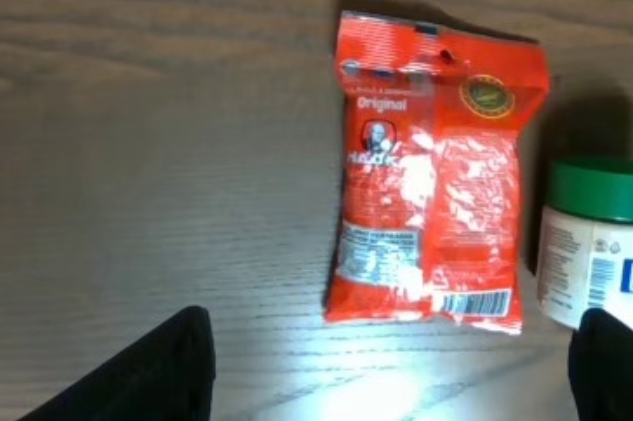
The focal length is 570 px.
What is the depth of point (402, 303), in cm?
30.0
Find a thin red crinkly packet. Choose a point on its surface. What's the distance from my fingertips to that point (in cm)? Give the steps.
Where the fingertips would meet: at (382, 339), depth: about 9.5 cm
Thin red crinkly packet: at (444, 87), depth: about 28.7 cm
Forward = object depth - fingertip depth = 28.7 - 9.5 = 19.2 cm
Right of the fingertips: about 2.9 cm
Down from the fingertips: about -6.0 cm
Straight-line distance = sqrt(forward^2 + right^2 + down^2) = sqrt(19.2^2 + 2.9^2 + (-6.0)^2) = 20.3 cm
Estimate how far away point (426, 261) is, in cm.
29.3
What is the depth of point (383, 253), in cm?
29.2
